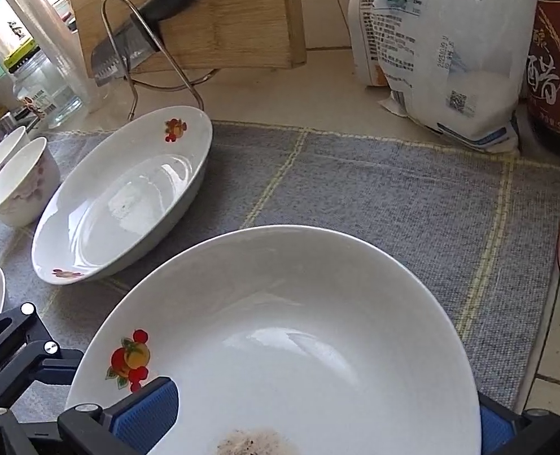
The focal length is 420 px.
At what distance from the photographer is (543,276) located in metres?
0.161

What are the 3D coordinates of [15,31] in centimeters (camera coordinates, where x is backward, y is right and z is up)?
(-57.3, -46.6, 36.1)

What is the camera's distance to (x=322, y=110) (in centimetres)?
30.7

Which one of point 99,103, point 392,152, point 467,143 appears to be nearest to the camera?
point 467,143

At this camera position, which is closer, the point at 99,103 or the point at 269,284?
the point at 269,284

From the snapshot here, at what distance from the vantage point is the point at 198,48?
313 mm

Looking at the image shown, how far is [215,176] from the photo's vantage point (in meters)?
0.303

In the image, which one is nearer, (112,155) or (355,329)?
(355,329)

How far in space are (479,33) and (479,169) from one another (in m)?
0.076

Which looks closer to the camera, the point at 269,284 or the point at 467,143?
the point at 269,284

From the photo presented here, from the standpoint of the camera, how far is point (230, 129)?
33.9 cm

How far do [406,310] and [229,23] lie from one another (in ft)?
0.805

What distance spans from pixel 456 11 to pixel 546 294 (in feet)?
0.466

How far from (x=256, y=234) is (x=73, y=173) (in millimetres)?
270

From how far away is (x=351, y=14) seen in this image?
268 millimetres

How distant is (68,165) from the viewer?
447 mm

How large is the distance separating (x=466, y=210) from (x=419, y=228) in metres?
0.027

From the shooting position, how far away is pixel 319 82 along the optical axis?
339 millimetres

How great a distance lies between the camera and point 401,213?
215 millimetres

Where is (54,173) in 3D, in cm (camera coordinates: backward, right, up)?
(-40.0, -24.0, 6.5)

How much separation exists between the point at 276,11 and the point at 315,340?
0.208 meters

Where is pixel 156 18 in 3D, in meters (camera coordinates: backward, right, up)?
(-0.304, -0.102, 0.173)

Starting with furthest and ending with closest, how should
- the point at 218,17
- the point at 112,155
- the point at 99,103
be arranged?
the point at 99,103 > the point at 112,155 > the point at 218,17
